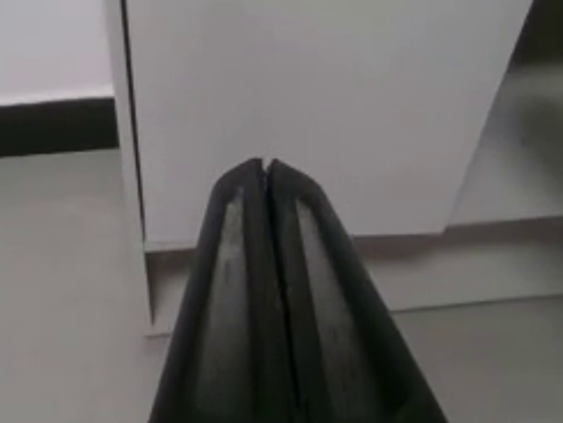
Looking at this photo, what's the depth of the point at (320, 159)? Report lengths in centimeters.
61.7 centimeters
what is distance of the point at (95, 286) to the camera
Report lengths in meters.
0.793 meters
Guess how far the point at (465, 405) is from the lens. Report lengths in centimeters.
78.1 centimeters
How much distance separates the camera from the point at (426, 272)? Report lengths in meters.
0.845 meters
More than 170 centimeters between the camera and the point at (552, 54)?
no
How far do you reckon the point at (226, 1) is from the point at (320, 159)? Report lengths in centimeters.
17.4 centimeters
